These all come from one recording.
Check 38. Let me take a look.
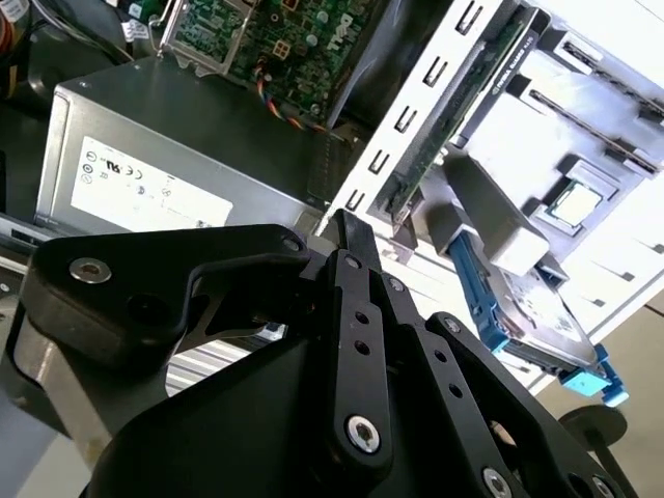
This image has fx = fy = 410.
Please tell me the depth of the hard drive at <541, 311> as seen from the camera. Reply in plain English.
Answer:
About 31.2 cm.
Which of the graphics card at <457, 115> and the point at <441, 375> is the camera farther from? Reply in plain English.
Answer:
I think the graphics card at <457, 115>.
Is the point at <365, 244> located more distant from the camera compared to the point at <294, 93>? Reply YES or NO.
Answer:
NO
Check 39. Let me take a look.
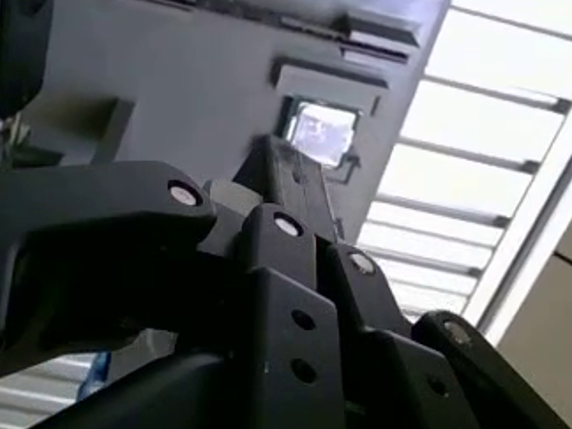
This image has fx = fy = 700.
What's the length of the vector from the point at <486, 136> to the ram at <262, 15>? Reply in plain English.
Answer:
Roughly 14.6 cm in a straight line.
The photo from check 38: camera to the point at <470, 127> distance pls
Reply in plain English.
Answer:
I'd estimate 26.9 cm.
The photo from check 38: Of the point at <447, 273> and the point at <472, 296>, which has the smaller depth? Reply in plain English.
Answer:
The point at <472, 296> is nearer the lens.
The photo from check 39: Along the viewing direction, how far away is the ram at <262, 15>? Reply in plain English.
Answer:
I'd say 34.3 cm.
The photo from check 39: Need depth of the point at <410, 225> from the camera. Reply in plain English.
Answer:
Approximately 42.7 cm.
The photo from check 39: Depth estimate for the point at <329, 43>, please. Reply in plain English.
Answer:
The point at <329, 43> sits about 35.3 cm away.
